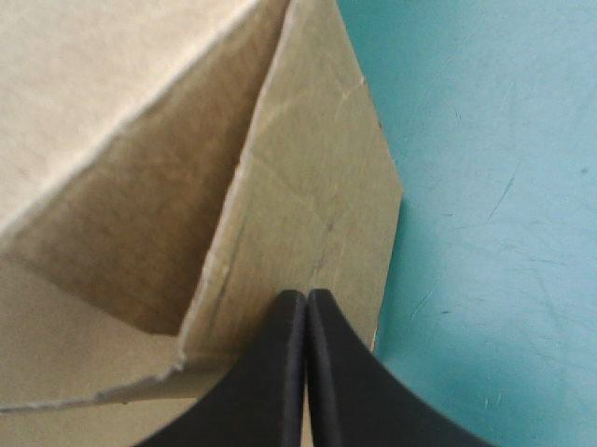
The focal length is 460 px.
**What's the camera depth reading for the spot at 534,274? (Unit: millimetres)**
242

**What's the camera depth reading for the spot at 372,418? (Unit: millimetres)**
66

**What's the camera depth reading for the spot at 482,157? (Unit: millimetres)**
270

